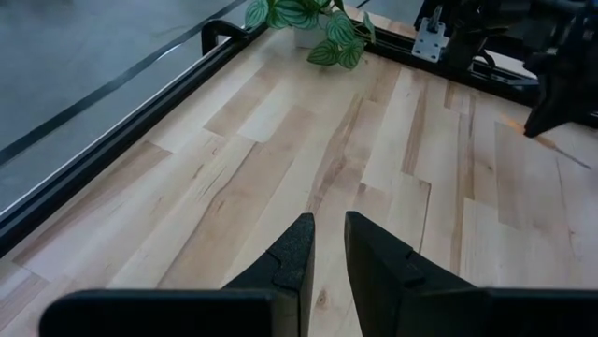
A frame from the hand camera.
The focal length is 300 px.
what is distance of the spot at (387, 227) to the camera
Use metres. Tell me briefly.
The z-distance from the camera to the spot at (387, 227) is 0.343 metres.
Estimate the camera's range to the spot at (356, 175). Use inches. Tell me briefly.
The spot at (356, 175) sits 15.2 inches from the camera.
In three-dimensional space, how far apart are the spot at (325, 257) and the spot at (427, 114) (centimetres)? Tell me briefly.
The spot at (325, 257) and the spot at (427, 114) sit about 31.1 centimetres from each other.
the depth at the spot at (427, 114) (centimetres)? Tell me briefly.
The distance between the lens and the spot at (427, 114) is 48.9 centimetres.
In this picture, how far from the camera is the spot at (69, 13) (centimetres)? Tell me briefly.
The spot at (69, 13) lies at roughly 205.3 centimetres from the camera.
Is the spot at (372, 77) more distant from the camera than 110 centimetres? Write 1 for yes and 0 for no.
0
